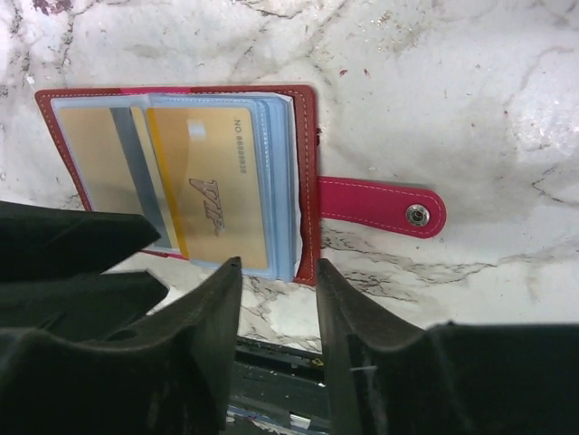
To grasp the tan card at (204, 145), the jaws have to slide left.
In this image, the depth of the tan card at (204, 145) is roughly 0.172 meters.
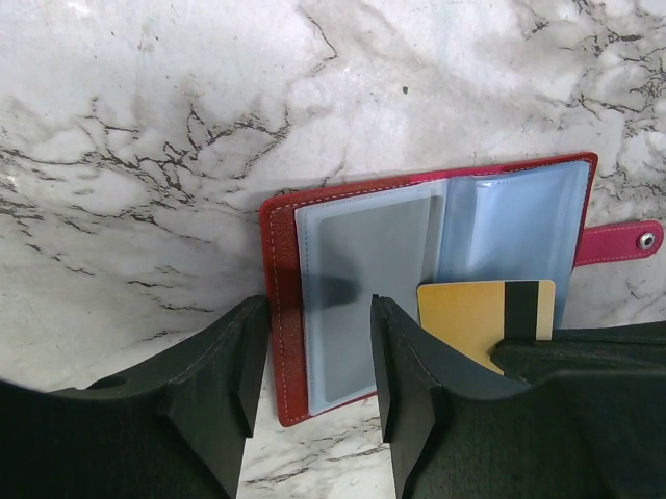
To grasp the pink strap at (635, 239), the jaws have to slide right.
In this image, the depth of the pink strap at (635, 239) is roughly 0.218 meters.
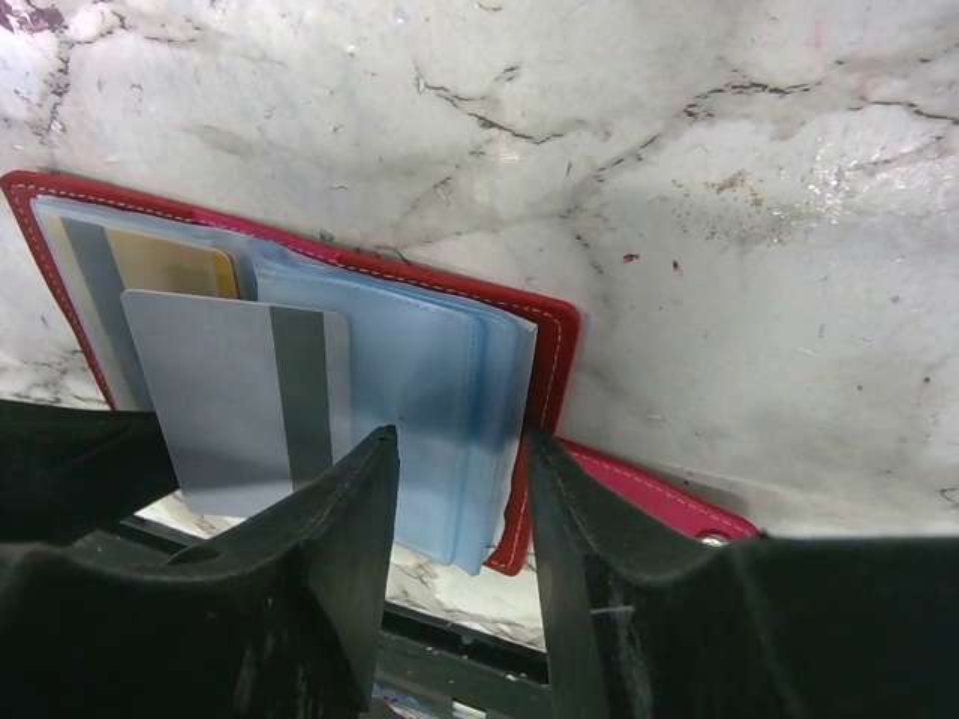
To grasp the red card holder at (555, 318), the jaws have to slide right.
In this image, the depth of the red card holder at (555, 318) is roughly 0.132 meters.
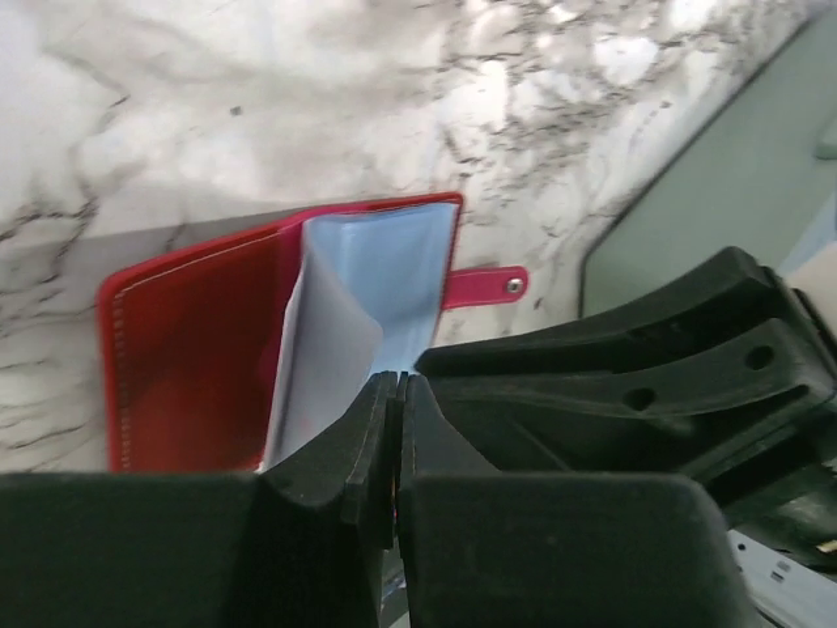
To grasp the pink-red strap at (475, 287), the jaws have to slide right.
In this image, the depth of the pink-red strap at (475, 287) is roughly 0.266 meters.
